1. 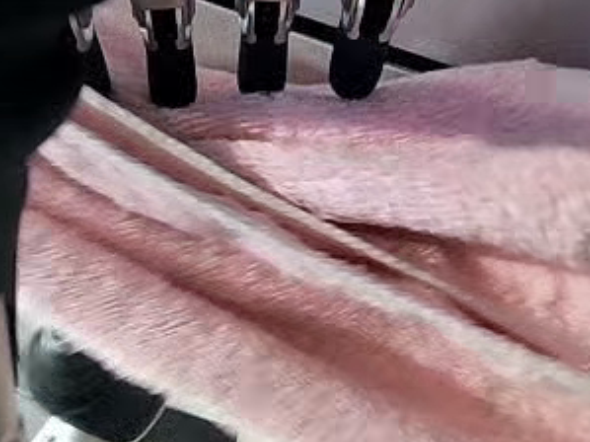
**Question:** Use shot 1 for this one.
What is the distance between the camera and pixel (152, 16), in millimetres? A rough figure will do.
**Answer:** 128

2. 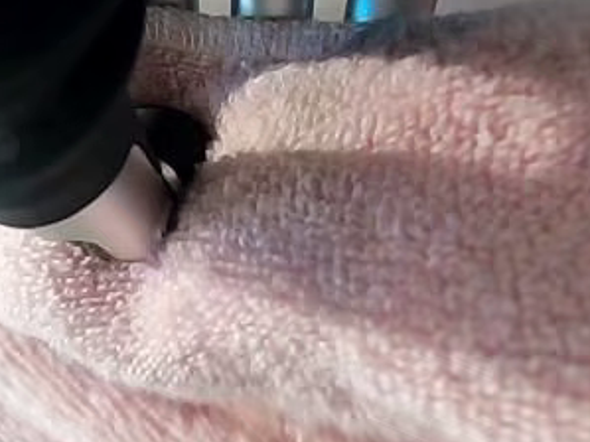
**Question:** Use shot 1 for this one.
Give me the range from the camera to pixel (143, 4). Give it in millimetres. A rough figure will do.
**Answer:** 126

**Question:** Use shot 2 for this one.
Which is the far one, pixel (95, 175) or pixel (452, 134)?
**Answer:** pixel (452, 134)

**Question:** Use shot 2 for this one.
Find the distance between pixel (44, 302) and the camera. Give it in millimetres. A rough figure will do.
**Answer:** 84

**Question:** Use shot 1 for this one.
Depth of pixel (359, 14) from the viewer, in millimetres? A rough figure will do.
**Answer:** 134

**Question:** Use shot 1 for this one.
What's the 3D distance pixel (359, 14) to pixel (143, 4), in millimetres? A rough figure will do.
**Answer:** 45

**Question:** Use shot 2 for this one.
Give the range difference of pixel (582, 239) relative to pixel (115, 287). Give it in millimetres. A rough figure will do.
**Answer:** 27

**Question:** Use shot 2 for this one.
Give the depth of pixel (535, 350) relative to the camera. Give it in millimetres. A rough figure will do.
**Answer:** 115

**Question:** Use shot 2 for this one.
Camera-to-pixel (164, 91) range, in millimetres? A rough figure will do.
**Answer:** 102

